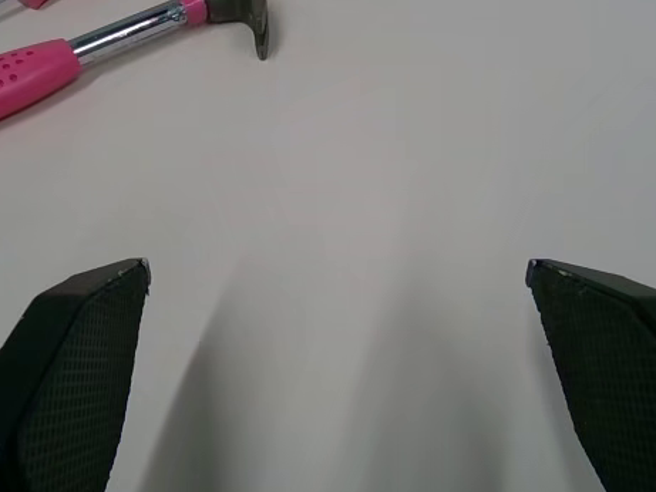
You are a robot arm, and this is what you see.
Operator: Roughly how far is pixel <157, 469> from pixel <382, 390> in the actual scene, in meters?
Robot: 0.046 meters
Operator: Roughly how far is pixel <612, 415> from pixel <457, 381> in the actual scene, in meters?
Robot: 0.038 meters
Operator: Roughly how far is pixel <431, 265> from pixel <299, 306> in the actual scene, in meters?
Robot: 0.032 meters
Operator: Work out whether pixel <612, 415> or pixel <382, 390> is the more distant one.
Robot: pixel <382, 390>
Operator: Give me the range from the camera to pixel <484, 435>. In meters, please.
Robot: 0.108 meters
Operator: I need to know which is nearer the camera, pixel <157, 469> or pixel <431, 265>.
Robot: pixel <157, 469>
